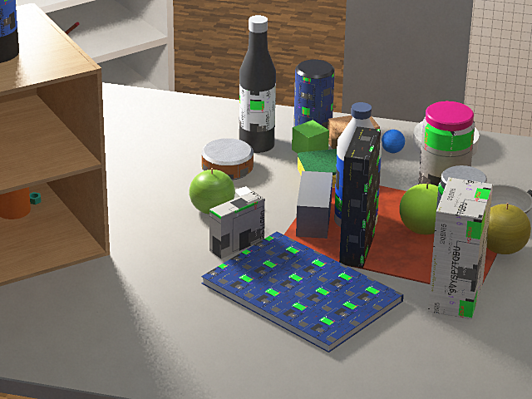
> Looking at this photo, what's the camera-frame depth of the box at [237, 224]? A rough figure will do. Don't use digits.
Two hundred thirty-five centimetres
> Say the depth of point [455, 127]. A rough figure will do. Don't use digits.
Two hundred forty-three centimetres
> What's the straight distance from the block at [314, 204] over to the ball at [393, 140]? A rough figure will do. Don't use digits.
Twenty-nine centimetres
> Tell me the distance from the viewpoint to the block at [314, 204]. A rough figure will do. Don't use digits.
Two hundred thirty-eight centimetres
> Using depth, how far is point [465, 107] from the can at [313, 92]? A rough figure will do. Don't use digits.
Twenty-eight centimetres
